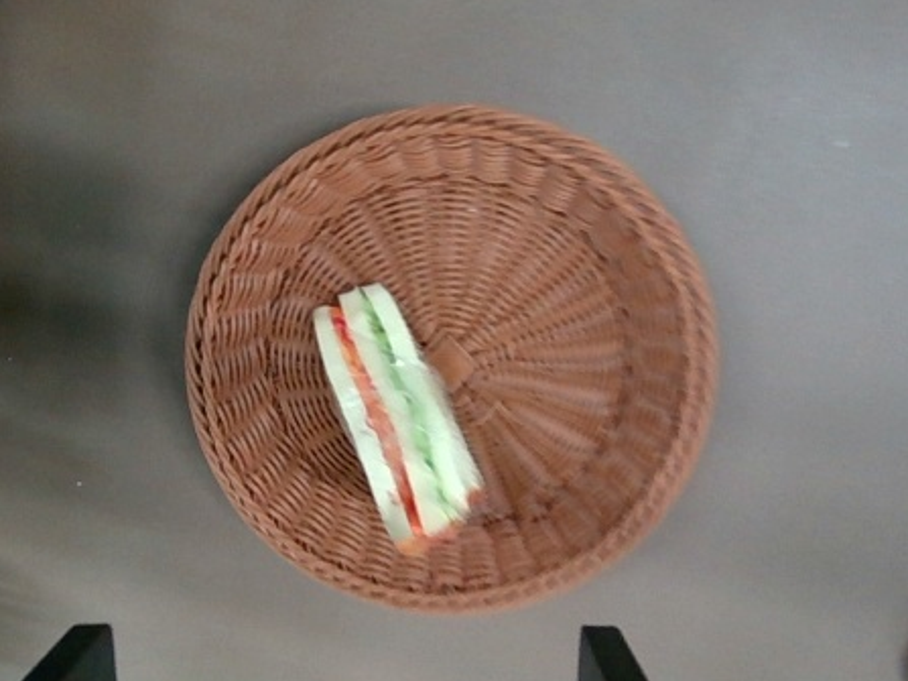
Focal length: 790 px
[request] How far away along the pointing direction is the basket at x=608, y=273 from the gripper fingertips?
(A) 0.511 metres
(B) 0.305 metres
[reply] B
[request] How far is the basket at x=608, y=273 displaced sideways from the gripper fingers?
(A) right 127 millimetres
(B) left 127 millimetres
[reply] A
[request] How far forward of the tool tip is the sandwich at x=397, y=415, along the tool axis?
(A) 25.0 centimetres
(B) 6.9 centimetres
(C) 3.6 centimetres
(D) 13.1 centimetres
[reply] A
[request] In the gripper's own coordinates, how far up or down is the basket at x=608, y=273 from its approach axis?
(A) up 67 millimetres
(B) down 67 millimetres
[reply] A
